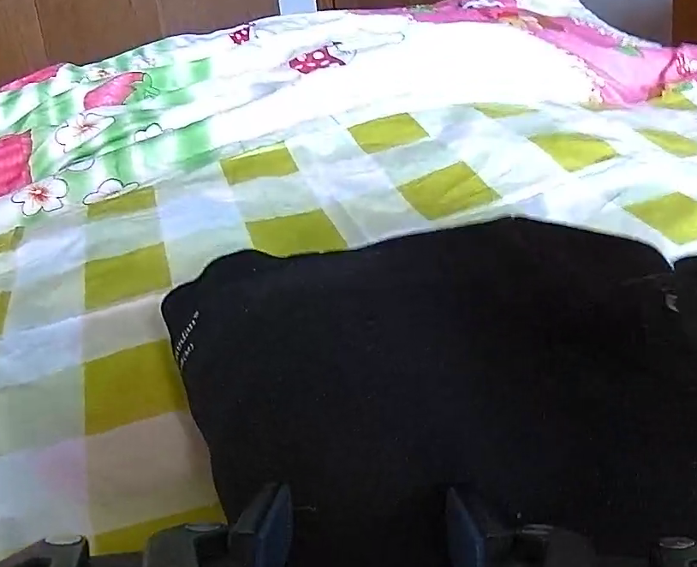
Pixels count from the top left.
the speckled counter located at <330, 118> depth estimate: not in view
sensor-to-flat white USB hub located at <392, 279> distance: not in frame
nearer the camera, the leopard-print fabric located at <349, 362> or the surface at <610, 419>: leopard-print fabric not found
the surface at <457, 201> z-depth: 41 centimetres
bed pixel: <34, 303>
the surface at <366, 331> camera distance: 22 centimetres
